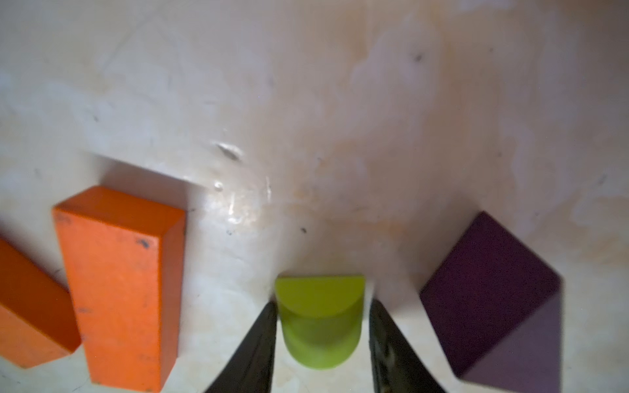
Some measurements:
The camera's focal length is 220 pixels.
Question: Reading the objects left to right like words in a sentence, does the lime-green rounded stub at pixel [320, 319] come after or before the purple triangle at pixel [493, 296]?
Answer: before

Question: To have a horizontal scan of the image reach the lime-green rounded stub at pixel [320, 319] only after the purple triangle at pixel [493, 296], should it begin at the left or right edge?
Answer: right

